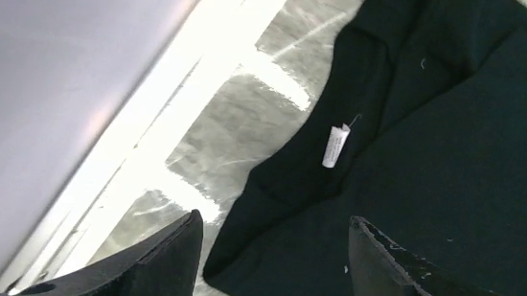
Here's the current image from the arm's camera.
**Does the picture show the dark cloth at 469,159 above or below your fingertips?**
above

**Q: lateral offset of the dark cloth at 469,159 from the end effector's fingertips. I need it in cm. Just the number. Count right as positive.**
14.5

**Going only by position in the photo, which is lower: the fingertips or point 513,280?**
point 513,280

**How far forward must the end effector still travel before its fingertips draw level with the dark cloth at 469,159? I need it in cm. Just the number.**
11.9

